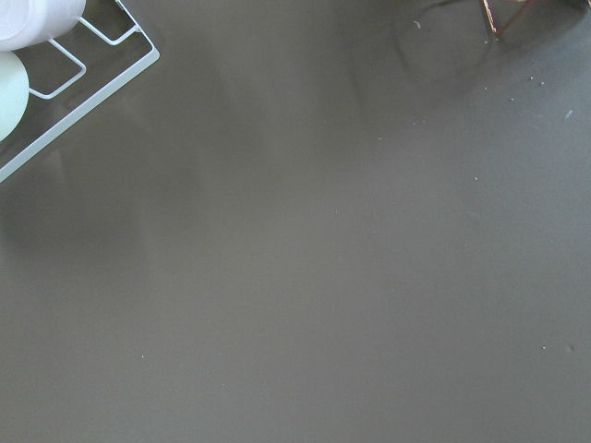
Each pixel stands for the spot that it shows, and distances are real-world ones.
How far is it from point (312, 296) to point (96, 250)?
0.613ft

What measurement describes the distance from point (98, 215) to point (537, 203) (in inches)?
14.63

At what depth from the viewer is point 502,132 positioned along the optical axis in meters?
0.365

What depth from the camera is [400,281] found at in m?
0.356

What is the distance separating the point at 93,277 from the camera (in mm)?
363

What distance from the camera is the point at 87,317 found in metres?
0.361

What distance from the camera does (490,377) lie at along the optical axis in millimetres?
349

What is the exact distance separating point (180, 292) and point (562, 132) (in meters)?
0.352

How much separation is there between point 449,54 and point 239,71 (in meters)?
0.181

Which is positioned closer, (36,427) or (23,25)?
(23,25)

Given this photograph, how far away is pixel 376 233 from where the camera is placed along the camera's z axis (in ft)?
1.180

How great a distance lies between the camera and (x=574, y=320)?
352 mm

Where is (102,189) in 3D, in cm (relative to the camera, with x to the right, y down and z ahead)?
(-16.5, -2.9, 36.7)

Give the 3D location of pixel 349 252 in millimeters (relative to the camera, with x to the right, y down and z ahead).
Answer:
(45, 24, 359)

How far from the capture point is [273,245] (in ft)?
1.186

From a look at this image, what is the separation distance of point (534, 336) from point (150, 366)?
1.041ft

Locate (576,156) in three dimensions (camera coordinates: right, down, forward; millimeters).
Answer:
(238, -58, 363)

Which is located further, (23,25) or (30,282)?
(30,282)

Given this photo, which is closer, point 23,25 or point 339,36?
point 23,25

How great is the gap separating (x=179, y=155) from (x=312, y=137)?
0.377ft

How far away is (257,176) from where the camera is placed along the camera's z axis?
366mm
